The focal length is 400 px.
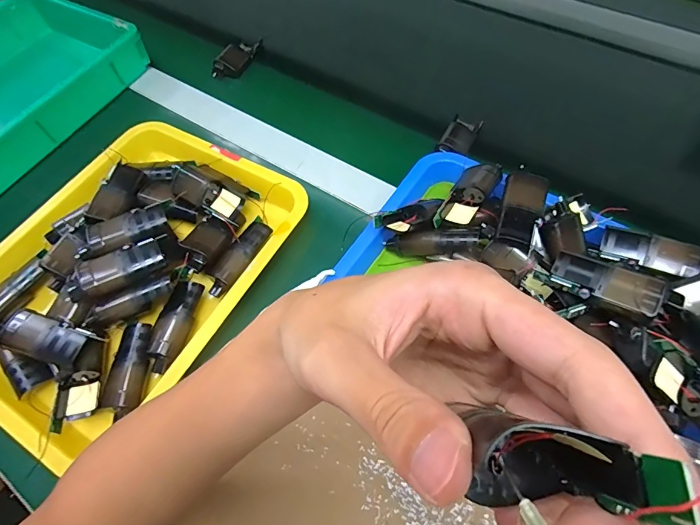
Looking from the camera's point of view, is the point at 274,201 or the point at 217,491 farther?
the point at 274,201

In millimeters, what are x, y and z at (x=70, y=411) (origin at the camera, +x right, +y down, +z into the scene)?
(-245, 131, 353)

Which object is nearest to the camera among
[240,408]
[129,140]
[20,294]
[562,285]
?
[240,408]

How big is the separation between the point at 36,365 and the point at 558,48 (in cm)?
114.3

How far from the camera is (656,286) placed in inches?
11.69

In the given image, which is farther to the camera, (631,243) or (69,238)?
(69,238)

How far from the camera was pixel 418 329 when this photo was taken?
0.459 ft

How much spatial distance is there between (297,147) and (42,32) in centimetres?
49.4

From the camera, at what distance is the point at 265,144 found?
517mm

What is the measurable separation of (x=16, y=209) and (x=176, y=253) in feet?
0.945

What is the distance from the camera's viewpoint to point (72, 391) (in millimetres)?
362

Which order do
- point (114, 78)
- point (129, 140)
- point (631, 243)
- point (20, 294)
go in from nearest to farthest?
point (631, 243) < point (20, 294) < point (129, 140) < point (114, 78)

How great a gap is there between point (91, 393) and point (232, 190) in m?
0.238

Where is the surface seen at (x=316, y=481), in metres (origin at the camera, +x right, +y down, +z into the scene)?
(-0.027, 0.178, 0.327)

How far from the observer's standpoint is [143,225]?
405 millimetres

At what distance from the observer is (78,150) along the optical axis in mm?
565

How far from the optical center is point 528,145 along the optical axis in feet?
3.419

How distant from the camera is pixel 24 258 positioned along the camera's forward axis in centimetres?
43.4

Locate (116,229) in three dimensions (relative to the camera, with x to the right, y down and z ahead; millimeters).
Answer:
(-233, -33, 402)

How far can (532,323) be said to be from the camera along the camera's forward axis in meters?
0.112

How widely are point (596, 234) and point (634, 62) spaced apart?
2.239 feet

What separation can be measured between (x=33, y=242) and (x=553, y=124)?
3.550 feet

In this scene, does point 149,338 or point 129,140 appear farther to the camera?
point 129,140
